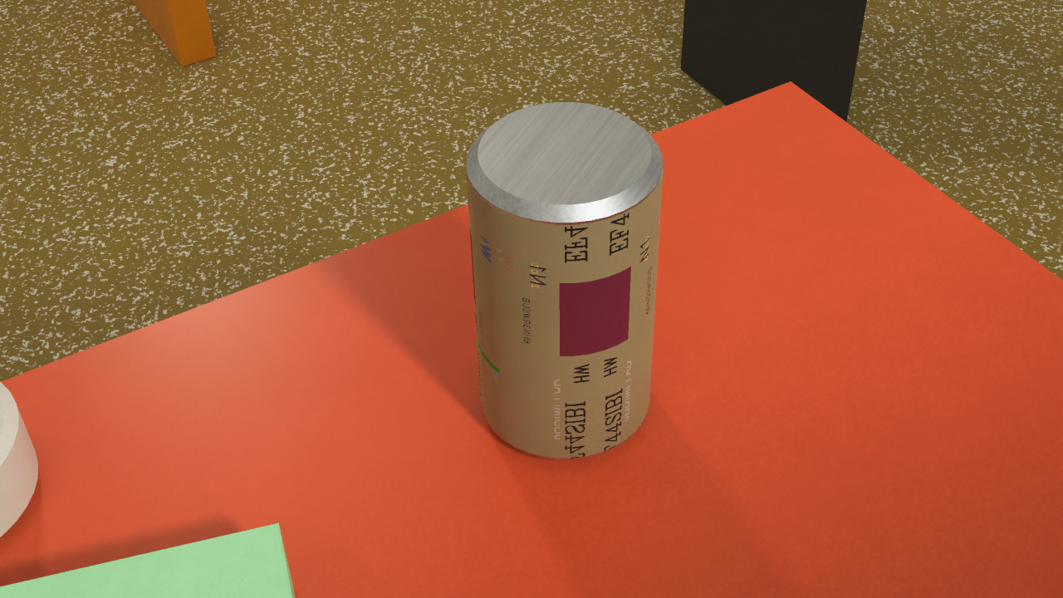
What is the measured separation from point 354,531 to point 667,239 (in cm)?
20.4

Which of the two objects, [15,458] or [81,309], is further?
[81,309]

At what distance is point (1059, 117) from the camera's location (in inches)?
80.22

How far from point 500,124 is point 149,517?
19.3 centimetres

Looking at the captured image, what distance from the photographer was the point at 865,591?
46.6cm

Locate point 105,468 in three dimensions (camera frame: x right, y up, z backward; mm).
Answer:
(-162, -64, -513)

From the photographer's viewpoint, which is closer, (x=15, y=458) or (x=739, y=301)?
(x=15, y=458)

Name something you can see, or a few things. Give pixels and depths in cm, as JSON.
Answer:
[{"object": "can", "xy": [565, 276], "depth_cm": 44.6}]

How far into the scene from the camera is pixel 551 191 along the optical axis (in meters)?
0.436

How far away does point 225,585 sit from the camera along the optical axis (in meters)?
0.428

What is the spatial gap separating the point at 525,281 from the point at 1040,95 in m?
1.834

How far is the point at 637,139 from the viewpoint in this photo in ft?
1.496

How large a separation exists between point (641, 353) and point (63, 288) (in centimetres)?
145.8

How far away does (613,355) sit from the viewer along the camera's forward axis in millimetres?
476

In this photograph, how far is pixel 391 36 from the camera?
2244 mm

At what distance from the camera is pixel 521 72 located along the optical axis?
2155mm

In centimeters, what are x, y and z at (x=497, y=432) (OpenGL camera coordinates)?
(-1.3, -5.1, -51.6)

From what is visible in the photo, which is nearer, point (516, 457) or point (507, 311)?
point (507, 311)
